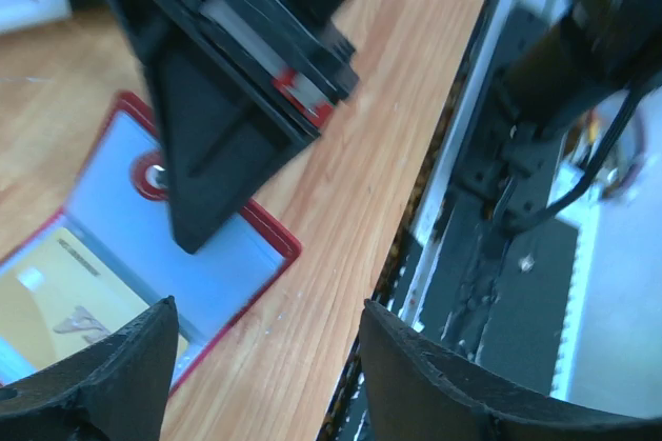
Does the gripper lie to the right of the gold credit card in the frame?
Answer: yep
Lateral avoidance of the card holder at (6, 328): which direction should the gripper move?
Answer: right
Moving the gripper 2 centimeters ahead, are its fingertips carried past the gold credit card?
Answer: nope
